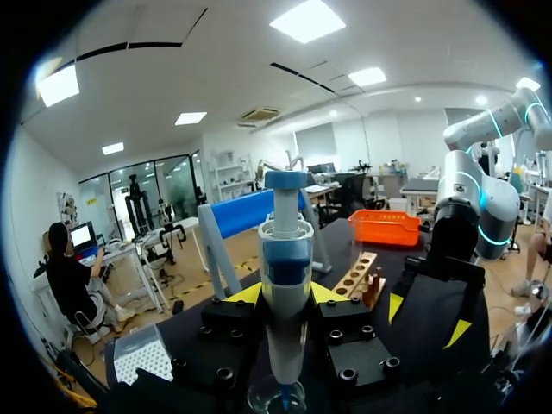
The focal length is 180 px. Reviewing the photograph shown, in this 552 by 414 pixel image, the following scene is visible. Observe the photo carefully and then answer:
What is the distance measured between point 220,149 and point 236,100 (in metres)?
2.14

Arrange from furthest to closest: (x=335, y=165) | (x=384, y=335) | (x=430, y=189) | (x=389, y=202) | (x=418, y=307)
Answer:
(x=335, y=165), (x=389, y=202), (x=430, y=189), (x=418, y=307), (x=384, y=335)

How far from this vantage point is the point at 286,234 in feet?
0.33

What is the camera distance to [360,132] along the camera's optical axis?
477.8 cm

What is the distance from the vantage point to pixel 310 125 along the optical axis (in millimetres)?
5492

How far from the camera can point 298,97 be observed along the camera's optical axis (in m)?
3.27

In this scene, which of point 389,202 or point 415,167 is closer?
point 389,202

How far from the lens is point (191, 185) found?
18.297 feet

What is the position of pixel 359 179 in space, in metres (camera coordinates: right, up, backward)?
(0.940, 0.447, -2.135)

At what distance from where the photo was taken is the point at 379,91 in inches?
109.14

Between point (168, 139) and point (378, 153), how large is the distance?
19.481 feet

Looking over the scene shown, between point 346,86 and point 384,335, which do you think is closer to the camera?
point 384,335

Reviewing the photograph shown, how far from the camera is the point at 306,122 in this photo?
16.861 ft

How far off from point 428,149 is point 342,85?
293.5cm

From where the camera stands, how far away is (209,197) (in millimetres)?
5102

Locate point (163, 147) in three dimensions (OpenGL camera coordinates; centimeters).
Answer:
(-370.7, 210.5, -445.0)

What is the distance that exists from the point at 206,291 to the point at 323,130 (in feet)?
18.93
